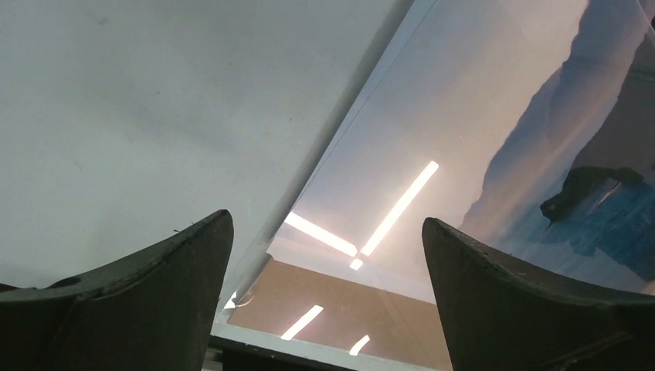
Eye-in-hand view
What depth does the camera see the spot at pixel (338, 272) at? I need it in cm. 23.1 centimetres
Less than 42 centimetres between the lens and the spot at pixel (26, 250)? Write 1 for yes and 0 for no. 1
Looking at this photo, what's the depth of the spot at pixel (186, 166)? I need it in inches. 6.8 inches
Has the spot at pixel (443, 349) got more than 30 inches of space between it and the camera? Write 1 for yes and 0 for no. 0
